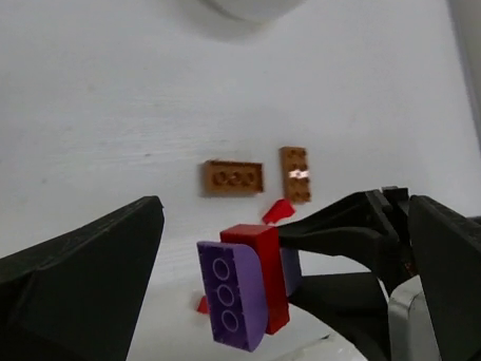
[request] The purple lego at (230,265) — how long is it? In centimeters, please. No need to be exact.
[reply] I make the purple lego at (230,265) about 6 centimeters.
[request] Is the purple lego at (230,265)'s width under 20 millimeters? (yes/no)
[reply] no
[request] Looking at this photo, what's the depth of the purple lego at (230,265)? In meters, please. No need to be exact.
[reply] It's about 0.23 meters away.
